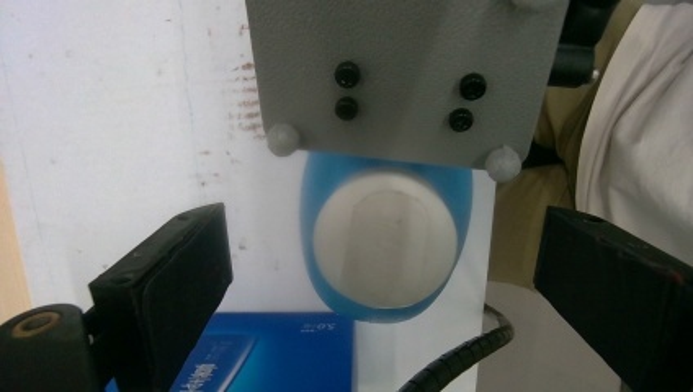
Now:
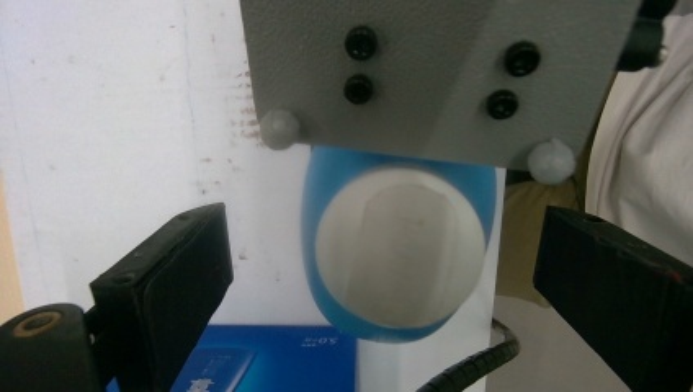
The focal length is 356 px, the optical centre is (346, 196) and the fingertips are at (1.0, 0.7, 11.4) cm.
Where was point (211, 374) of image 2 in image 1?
[215, 360]
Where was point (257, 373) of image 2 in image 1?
[258, 359]
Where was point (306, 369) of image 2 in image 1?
[305, 354]
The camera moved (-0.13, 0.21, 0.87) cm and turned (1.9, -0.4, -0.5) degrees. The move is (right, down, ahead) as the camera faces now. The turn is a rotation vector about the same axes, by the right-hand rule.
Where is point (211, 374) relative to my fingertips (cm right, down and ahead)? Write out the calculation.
Same point in image 1: (215, 360)
Lens distortion: small
Corrected for the turn = (215, 360) rotated by (-1.9, 0.4, 0.5) degrees = (214, 373)
Disparity in x = 214 - 211 = 3 px, too small to triangulate
Depth by eye ≈ 30.1 cm
Right of the camera ≈ -11.5 cm
Down from the camera ≈ 15.2 cm
Offset = (right, down, depth) - fingertips = (-11.5, 15.2, 30.1) - (1.0, 0.7, 11.4) = (-12.5, 14.5, 18.7) cm
Would the fingertips close on that exact spot? no
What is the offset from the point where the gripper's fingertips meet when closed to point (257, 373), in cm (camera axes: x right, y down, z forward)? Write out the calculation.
Same point in image 1: (258, 359)
Lens distortion: small
Corrected for the turn = (258, 359) rotated by (-1.9, 0.4, 0.5) degrees = (258, 372)
Disparity in x = 258 - 257 = 1 px, too small to triangulate
Depth by eye ≈ 30.4 cm
Right of the camera = (x - centre x) * depth / focal length = (257 - 346) * 30.4 / 356 = -7.6 cm
Down from the camera = (y - centre y) * depth / focal length = (373 - 196) * 30.4 / 356 = 15.1 cm
Offset = (right, down, depth) - fingertips = (-7.6, 15.1, 30.4) - (1.0, 0.7, 11.4) = (-8.6, 14.4, 19.0) cm
Would the fingertips close on that exact spot? no
